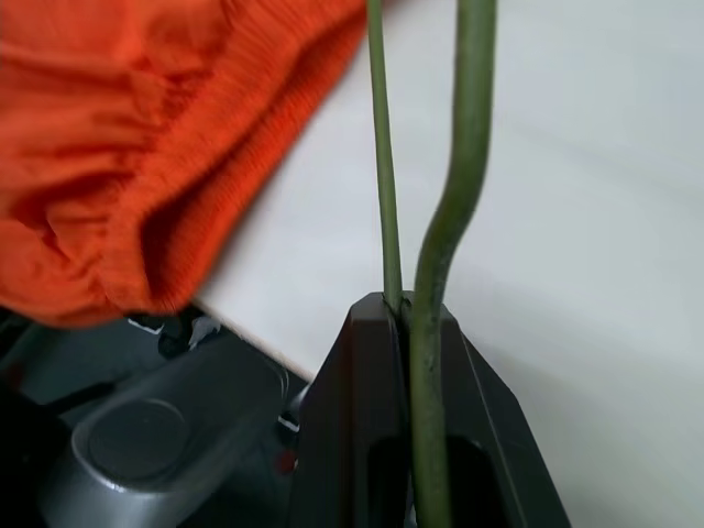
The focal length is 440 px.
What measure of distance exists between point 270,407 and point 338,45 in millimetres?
278

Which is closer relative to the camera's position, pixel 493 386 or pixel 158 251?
pixel 493 386

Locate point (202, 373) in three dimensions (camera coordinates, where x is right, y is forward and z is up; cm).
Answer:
(-10.7, 32.4, -8.2)

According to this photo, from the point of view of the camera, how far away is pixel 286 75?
6.25 inches

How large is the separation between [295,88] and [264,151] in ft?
0.090

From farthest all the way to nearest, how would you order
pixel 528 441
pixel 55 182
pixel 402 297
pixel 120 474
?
pixel 120 474 > pixel 55 182 > pixel 402 297 > pixel 528 441

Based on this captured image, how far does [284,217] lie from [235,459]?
0.217 m

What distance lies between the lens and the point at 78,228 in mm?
150

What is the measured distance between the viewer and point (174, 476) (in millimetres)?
256

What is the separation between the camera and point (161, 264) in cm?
15.0

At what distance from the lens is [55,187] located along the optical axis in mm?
147

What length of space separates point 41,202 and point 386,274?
0.430 ft

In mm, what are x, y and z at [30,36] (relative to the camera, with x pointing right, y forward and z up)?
(-120, 163, 86)

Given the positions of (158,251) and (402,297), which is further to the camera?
(158,251)

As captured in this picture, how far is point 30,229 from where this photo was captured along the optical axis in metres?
0.153

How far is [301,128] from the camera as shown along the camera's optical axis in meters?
0.166

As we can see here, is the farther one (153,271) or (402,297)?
(153,271)

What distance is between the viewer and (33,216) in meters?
0.151

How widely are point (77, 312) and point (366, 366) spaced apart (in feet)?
0.416

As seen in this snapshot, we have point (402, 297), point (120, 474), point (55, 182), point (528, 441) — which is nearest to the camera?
point (528, 441)

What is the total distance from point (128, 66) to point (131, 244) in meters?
0.066

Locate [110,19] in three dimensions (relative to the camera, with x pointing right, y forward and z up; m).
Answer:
(-0.087, 0.158, 0.090)

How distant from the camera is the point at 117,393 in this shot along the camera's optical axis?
292mm
